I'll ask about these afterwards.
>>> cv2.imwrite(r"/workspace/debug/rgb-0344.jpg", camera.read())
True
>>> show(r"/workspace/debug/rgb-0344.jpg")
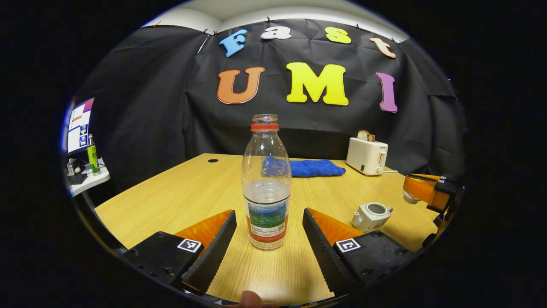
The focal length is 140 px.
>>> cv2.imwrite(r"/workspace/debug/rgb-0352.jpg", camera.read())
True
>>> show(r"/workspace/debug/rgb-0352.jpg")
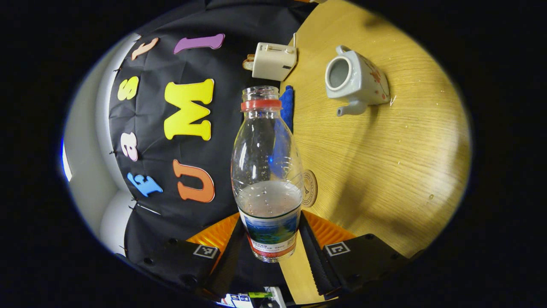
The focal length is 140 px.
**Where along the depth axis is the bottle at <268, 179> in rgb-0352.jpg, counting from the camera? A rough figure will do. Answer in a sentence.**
The z-distance from the camera to the bottle at <268, 179> in rgb-0352.jpg is 9 cm.

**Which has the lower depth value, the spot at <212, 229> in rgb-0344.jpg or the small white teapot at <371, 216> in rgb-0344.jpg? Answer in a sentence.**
Comparing how far the spot at <212, 229> in rgb-0344.jpg and the small white teapot at <371, 216> in rgb-0344.jpg are from the camera, the nearer is the spot at <212, 229> in rgb-0344.jpg.

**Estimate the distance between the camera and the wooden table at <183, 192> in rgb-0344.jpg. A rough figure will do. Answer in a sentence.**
The wooden table at <183, 192> in rgb-0344.jpg has a depth from the camera of 31 cm.

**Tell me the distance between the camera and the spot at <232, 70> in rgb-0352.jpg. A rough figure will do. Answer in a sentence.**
In camera coordinates, the spot at <232, 70> in rgb-0352.jpg has a depth of 51 cm.

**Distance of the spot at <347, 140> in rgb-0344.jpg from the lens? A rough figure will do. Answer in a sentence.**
The distance between the camera and the spot at <347, 140> in rgb-0344.jpg comes out to 65 cm.

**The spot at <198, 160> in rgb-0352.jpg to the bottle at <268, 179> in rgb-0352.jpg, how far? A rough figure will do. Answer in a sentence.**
The straight-line distance between the spot at <198, 160> in rgb-0352.jpg and the bottle at <268, 179> in rgb-0352.jpg is 67 cm.

